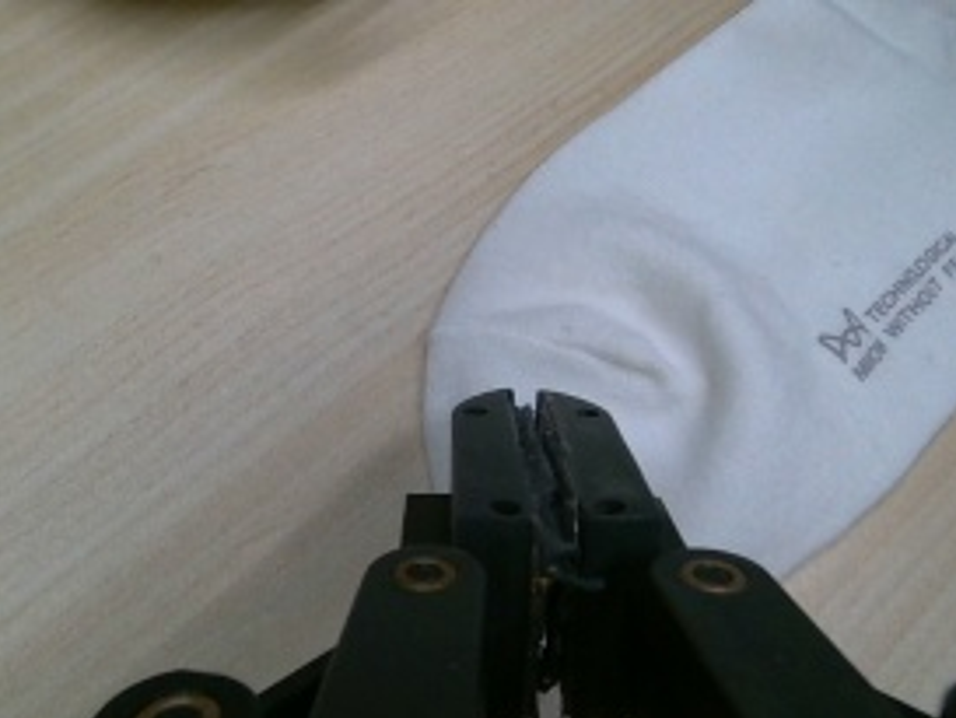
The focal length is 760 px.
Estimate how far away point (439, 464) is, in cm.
11.4
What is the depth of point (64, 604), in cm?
9.8
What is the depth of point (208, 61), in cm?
13.3
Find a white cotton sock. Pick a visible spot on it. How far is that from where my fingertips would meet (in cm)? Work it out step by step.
Where the fingertips would meet: pixel (527, 464), depth ≈ 11.2 cm
White cotton sock: pixel (765, 264), depth ≈ 12.7 cm
Forward = object depth - fingertip depth = 12.7 - 11.2 = 1.5 cm
Right of the fingertips ≈ 4.1 cm
Down from the fingertips ≈ -3.3 cm
Total distance = √(forward² + right² + down²) = √(1.5² + 4.1² + (-3.3)²) = 5.5 cm
